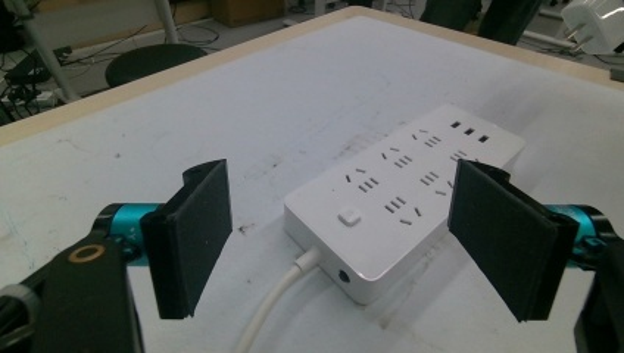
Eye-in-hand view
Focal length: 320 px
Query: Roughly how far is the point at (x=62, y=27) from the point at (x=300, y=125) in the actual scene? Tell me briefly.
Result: About 159.2 centimeters apart.
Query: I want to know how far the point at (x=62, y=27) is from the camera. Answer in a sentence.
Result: The depth is 136.8 centimeters.
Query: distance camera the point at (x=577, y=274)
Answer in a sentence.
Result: I'd say 22.1 centimeters.
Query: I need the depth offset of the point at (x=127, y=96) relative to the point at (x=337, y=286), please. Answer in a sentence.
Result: The point at (x=127, y=96) is farther by 17.2 centimeters.
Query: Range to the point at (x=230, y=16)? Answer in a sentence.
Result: I'd say 237.1 centimeters.
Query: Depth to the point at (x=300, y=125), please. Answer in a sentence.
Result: Its depth is about 34.3 centimeters.
